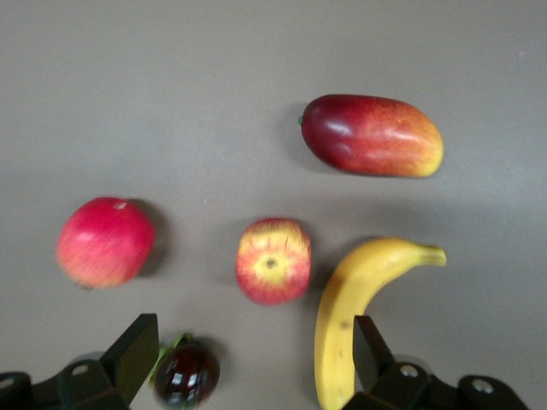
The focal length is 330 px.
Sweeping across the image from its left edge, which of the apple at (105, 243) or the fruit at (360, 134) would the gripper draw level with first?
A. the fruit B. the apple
B

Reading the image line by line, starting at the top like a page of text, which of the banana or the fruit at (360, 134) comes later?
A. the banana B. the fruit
A

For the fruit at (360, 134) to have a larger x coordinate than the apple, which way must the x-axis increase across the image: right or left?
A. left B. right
B

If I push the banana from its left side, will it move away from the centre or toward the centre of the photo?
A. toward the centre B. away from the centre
B

